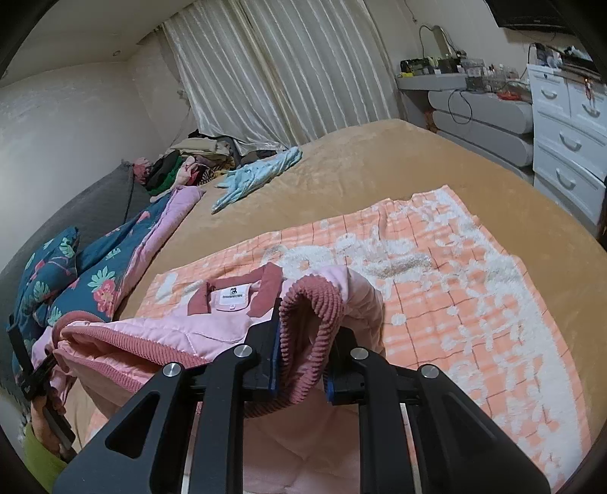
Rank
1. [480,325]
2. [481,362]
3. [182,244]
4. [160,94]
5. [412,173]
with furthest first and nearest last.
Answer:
1. [160,94]
2. [182,244]
3. [412,173]
4. [480,325]
5. [481,362]

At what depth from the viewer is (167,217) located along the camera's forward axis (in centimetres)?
112.0

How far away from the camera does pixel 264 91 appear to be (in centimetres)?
203.3

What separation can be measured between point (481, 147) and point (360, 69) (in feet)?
5.058

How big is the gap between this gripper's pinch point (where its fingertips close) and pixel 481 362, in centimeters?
25.1

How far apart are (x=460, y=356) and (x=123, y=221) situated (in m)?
2.096

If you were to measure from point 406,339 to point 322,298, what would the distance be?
0.858ft

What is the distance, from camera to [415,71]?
1690 mm

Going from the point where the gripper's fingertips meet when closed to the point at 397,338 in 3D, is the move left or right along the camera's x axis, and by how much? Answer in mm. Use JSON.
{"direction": "right", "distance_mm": 129}

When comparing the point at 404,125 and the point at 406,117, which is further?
the point at 406,117

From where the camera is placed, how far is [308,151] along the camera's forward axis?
1258mm

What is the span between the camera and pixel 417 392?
0.060 metres

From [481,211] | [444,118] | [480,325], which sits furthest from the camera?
[444,118]

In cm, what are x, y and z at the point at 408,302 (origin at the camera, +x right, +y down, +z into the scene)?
(16.1, 8.0, 32.2)

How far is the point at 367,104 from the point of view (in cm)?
211.0

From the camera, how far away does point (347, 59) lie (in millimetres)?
1796

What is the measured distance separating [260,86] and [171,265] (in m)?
2.150

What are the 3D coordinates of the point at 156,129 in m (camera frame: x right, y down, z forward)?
(-1.864, -1.544, 2.265)

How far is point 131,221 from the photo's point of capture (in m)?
1.079

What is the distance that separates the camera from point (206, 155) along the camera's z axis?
1.968 metres

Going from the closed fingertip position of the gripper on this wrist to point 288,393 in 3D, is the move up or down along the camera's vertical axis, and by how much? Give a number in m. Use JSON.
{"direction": "down", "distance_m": 0.020}

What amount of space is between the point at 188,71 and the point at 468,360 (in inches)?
119.73

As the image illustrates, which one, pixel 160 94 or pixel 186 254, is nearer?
pixel 186 254

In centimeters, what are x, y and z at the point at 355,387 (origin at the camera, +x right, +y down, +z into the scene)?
(1.8, 4.6, 6.6)

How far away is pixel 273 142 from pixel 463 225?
92.63 inches

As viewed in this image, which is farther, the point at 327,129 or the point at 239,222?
the point at 327,129

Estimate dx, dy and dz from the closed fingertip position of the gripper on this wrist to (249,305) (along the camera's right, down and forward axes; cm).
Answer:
(-10.3, 7.0, 30.2)
